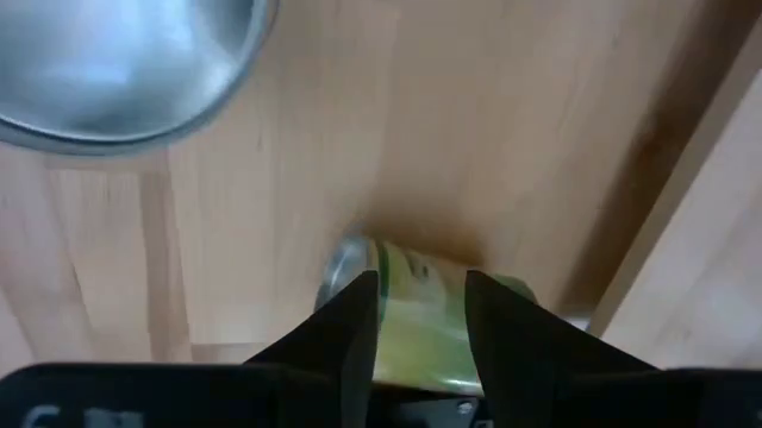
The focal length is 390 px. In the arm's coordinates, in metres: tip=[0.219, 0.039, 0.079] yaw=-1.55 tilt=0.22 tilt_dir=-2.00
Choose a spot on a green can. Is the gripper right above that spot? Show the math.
Green can: pixel (424, 360)
Going straight down, the gripper lands at: (368, 177)
Gap right in the image ≈ 0.014 m
Gap up in the image ≈ -0.062 m
Image right, in the arm's axes = (cos(yaw), sin(yaw)) = (cos(-1.55), sin(-1.55)) = (0.021, -1.000)
Image up, in the arm's axes = (-sin(yaw), cos(yaw)) = (1.000, 0.021)
Move = gap right × image right + gap up × image up = 0.014 × (0.021, -1.000) + (-0.062) × (1.000, 0.021) = (-0.062, -0.015) m
New position = tip + move = (0.219, 0.039) + (-0.062, -0.015) = (0.157, 0.024) m
Length of the move = √((-0.062)² + (-0.015)²) = 0.064 m
Lined up (within 0.02 m)? 0.064 ≥ 0.02, so no
